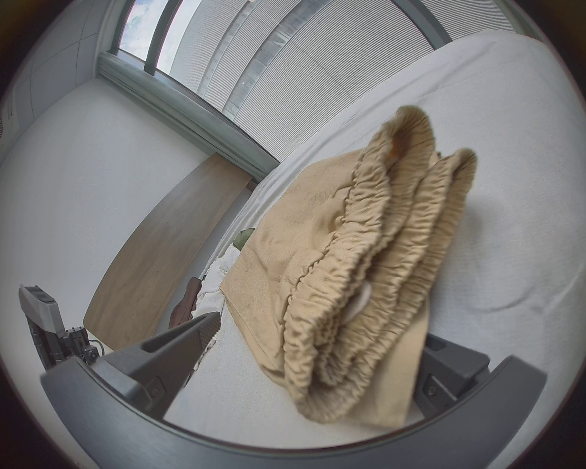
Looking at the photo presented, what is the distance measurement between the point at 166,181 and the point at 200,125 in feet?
1.600

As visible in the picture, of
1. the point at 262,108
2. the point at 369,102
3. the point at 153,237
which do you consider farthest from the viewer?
the point at 262,108

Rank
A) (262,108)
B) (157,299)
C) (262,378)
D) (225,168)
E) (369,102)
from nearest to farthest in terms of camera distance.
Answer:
1. (262,378)
2. (369,102)
3. (157,299)
4. (262,108)
5. (225,168)

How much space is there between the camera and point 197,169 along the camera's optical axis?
1.014m

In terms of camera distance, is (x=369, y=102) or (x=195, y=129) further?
(x=195, y=129)

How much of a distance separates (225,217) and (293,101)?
900mm

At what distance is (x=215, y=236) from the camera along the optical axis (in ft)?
3.180

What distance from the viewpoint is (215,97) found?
35.10 inches

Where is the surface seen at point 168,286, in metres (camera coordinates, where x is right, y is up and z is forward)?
(-0.671, -0.278, 0.698)

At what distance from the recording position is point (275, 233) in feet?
0.581

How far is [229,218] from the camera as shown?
107.9 centimetres

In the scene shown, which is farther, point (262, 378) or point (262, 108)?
point (262, 108)

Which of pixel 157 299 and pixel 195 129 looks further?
pixel 195 129

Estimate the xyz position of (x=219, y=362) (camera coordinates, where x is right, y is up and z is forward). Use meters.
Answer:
(-0.111, -0.194, 0.188)

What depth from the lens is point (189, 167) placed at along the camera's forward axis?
1.030 m

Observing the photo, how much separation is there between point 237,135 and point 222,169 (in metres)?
0.288

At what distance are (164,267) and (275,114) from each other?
1179mm

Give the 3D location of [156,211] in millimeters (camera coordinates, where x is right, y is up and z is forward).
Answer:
(-825, 147, 775)

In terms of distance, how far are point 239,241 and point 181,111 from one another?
1.268 metres

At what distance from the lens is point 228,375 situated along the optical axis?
15.5 centimetres

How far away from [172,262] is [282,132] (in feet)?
3.602

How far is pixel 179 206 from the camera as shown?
34.31 inches

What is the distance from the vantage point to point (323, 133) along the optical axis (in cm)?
63.3
